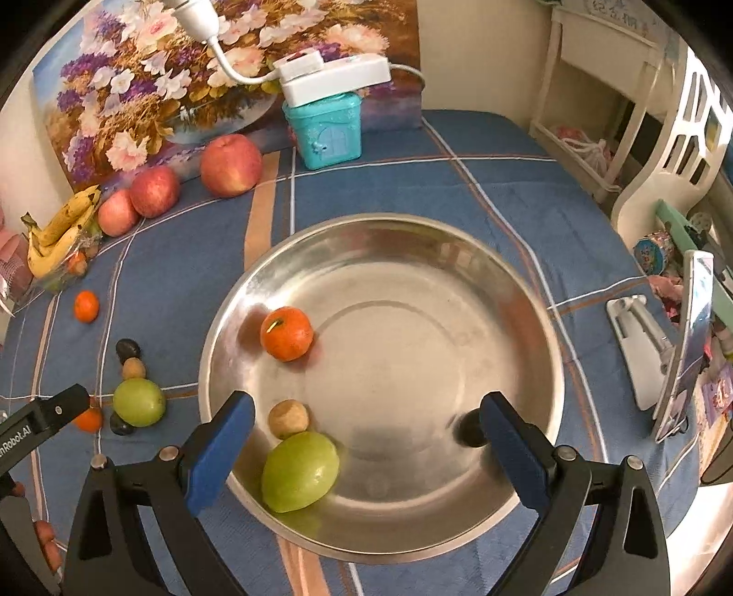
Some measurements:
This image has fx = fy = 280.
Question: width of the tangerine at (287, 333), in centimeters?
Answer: It's about 3.5 cm across.

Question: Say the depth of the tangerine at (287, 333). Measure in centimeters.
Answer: Looks like 17.0 cm.

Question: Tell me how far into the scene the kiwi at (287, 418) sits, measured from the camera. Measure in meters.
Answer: 0.153 m, roughly.

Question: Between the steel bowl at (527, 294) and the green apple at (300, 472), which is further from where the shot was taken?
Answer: The steel bowl, I'd say.

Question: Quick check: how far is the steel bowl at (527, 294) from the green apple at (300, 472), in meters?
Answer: About 0.176 m, straight-line.

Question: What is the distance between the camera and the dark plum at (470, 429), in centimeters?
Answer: Estimated at 14.8 cm.

